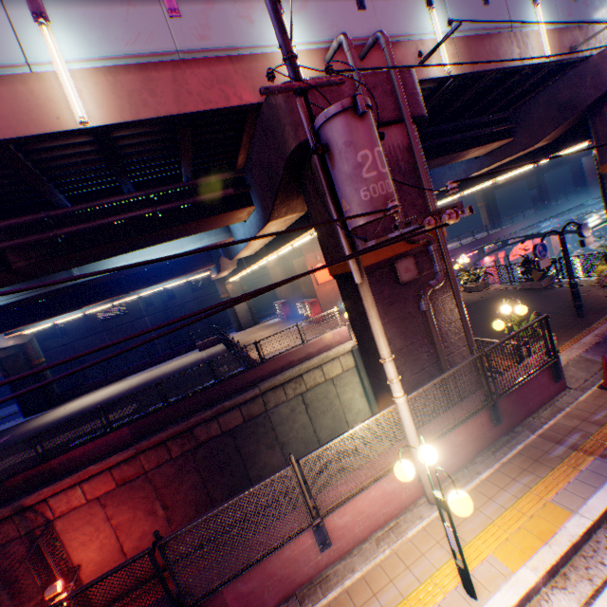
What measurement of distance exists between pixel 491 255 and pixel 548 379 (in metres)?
36.8

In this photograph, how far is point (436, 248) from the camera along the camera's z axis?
7918 millimetres

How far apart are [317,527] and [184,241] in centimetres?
1340

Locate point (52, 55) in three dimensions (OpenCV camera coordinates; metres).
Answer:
(-4.82, -4.77, 5.84)

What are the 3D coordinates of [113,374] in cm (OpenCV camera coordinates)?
(-2042, 759, 3259)

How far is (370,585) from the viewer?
5.01 meters

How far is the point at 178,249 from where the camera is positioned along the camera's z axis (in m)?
14.9

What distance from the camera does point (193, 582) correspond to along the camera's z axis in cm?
454

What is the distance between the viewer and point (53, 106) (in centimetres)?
590

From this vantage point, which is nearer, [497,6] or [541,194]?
[497,6]

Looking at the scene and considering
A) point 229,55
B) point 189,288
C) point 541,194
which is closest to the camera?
point 229,55

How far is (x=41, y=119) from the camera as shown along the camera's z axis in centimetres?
583

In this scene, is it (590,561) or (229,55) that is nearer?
(590,561)

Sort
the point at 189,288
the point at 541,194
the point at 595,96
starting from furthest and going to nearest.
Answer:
1. the point at 541,194
2. the point at 189,288
3. the point at 595,96

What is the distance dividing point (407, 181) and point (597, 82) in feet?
37.1

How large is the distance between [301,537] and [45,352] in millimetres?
47432

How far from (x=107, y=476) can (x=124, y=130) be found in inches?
550

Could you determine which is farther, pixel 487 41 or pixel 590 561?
pixel 487 41

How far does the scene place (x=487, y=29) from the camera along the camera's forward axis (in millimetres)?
10008

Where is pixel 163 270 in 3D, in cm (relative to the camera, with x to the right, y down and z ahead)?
(-1144, -268, 2483)

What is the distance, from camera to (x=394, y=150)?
7793 millimetres

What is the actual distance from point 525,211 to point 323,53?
80.5m

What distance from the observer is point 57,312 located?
22.3 meters
